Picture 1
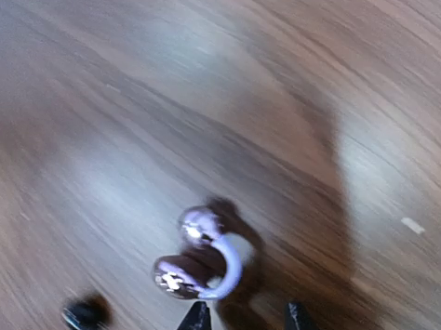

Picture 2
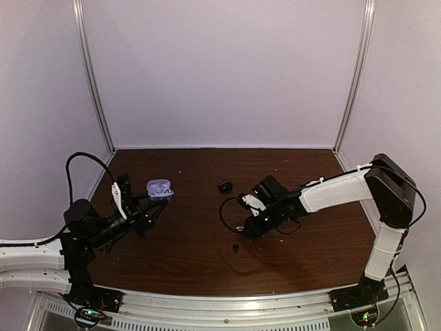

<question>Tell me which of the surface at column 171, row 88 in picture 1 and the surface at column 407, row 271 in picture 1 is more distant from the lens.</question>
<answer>The surface at column 171, row 88 in picture 1 is more distant.</answer>
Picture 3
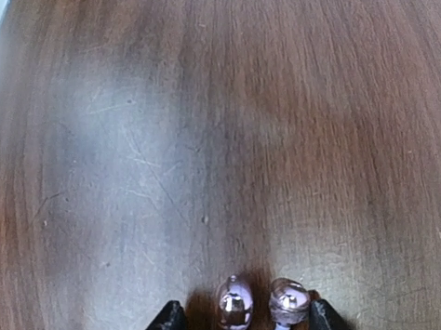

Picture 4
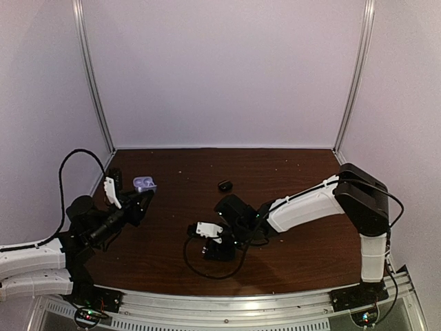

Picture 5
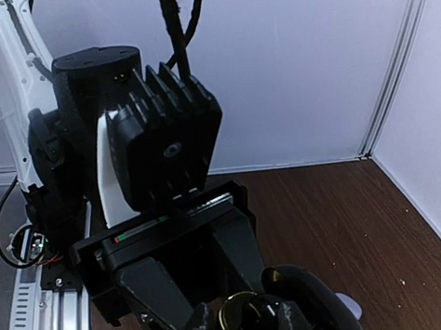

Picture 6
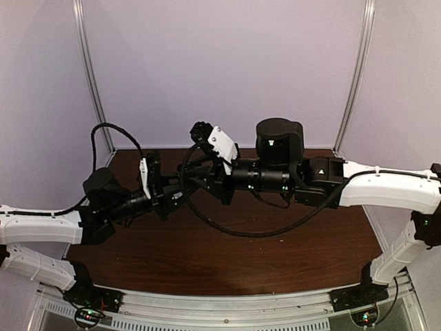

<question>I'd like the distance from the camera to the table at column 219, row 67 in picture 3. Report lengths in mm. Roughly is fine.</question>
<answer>It's 121 mm away.</answer>
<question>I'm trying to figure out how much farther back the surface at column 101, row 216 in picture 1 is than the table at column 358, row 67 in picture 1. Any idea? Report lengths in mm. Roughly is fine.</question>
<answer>Depth difference is 30 mm.</answer>
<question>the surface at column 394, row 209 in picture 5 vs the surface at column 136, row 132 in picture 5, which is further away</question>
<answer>The surface at column 394, row 209 in picture 5 is further.</answer>
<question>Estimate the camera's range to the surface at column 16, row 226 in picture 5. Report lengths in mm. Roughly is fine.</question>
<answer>About 503 mm from the camera.</answer>
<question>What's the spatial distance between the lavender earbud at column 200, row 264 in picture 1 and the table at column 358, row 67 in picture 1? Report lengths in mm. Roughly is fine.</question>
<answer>Close to 82 mm.</answer>
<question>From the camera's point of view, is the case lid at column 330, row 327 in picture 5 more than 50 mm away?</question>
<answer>Yes.</answer>
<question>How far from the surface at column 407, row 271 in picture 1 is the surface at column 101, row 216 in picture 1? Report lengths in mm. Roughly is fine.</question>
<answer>112 mm or so.</answer>
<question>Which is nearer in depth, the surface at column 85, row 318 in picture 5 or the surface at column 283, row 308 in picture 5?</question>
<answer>The surface at column 283, row 308 in picture 5 sits closer.</answer>
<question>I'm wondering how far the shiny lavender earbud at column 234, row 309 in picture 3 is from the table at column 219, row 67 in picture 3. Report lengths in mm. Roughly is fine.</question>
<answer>Around 89 mm, point to point.</answer>
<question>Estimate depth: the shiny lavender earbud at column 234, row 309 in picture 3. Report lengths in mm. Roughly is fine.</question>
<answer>Somewhere near 94 mm.</answer>
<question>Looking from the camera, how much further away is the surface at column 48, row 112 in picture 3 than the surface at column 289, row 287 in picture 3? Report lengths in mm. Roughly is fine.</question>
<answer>That's about 31 mm.</answer>
